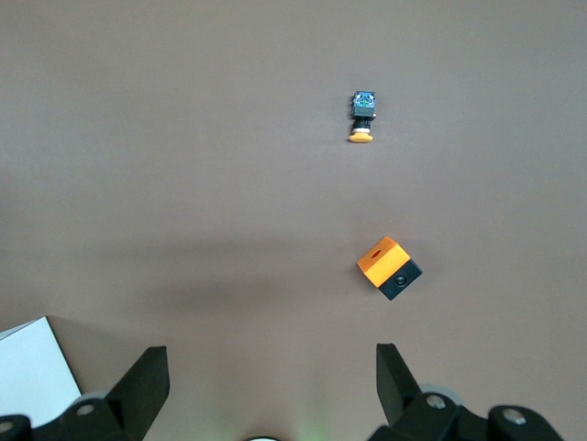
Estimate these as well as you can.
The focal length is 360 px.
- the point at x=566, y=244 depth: 63.1 centimetres
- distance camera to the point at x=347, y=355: 66.6 centimetres
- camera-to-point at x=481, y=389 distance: 67.2 centimetres
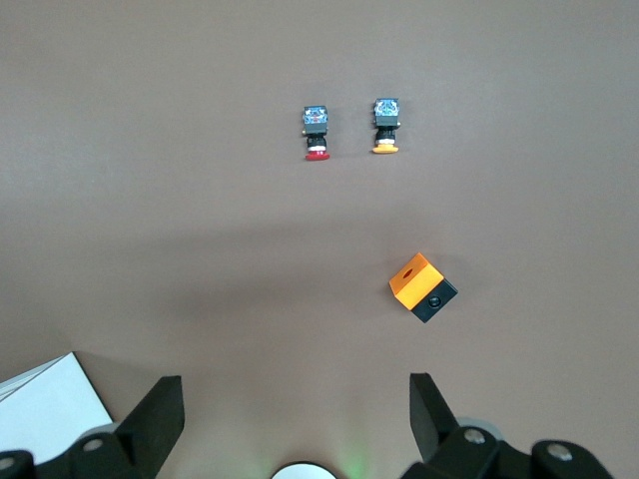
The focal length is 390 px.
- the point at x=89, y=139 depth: 62.6 centimetres
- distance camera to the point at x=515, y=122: 59.1 centimetres
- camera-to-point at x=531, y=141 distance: 59.5 centimetres
